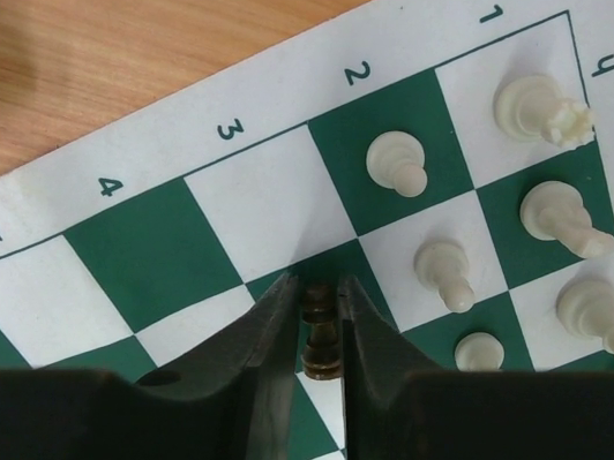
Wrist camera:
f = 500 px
How do pixel 462,363 and pixel 247,348 compare, which is closer to the camera?
1) pixel 247,348 2) pixel 462,363
1

How do pixel 398,349 and pixel 100,285 compare, which is closer to the camera?
1) pixel 398,349 2) pixel 100,285
1

In this picture, how far from the camera is pixel 9,146?
1) 78 mm 2) 138 mm 3) 45 mm
2

How far away from the viewer does pixel 561,48 sit?
1) 232 mm 2) 128 mm
2

Estimate depth: pixel 67,82.
1) 131 mm 2) 238 mm
1

What's the distance between pixel 561,48 and pixel 398,349?
1) 44 mm 2) 460 mm 3) 96 mm 4) 210 mm
3

Estimate the true distance between pixel 9,146 and pixel 100,285.
1) 23 mm 2) 45 mm 3) 11 mm 4) 6 mm
2

